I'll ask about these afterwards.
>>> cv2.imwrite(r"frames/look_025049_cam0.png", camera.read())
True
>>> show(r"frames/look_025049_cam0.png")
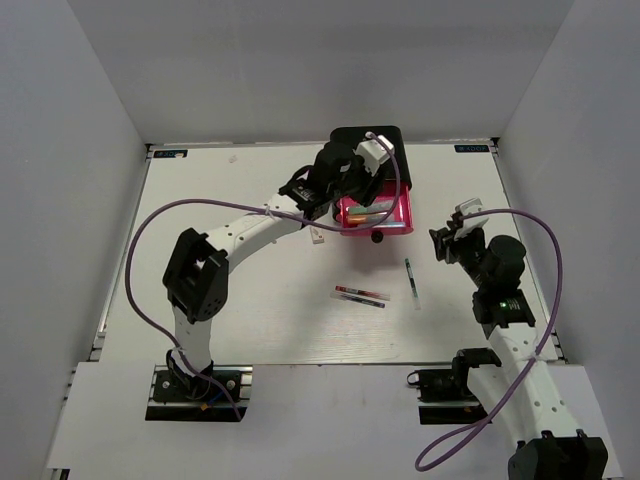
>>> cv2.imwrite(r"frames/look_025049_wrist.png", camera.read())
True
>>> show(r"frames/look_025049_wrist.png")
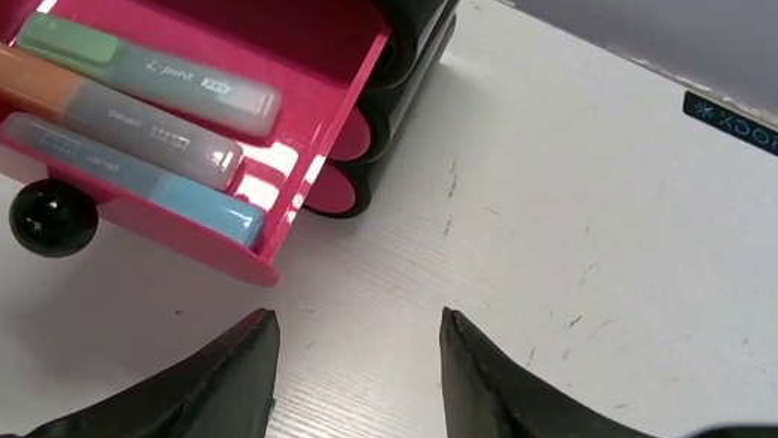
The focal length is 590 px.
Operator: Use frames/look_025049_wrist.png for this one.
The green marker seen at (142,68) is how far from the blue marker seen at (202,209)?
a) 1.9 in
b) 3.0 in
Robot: b) 3.0 in
